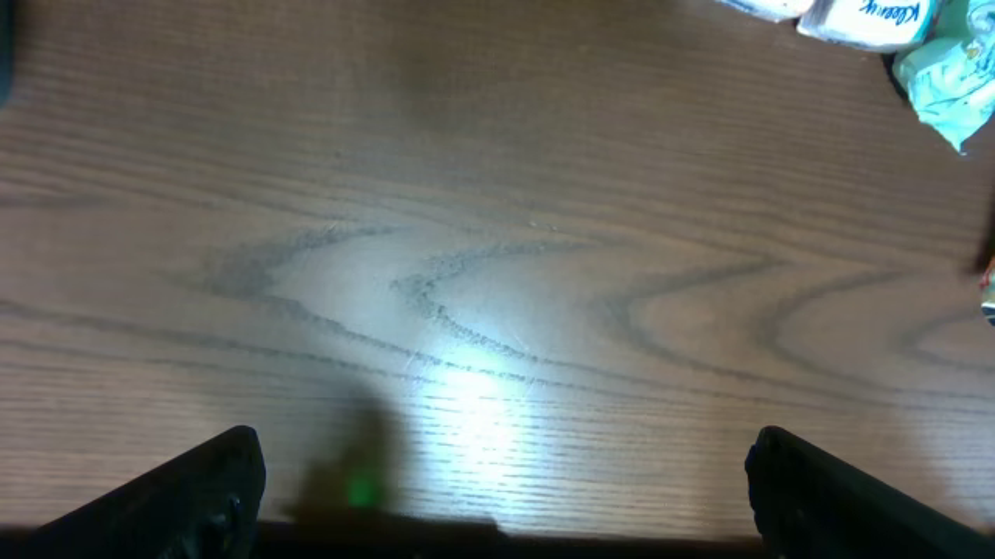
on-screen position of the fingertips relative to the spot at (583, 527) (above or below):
above
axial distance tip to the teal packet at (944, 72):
0.196 m
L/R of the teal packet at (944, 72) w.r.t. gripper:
right
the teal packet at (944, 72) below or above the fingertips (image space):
above
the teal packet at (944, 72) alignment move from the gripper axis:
right: 0.219 m, up: 0.056 m
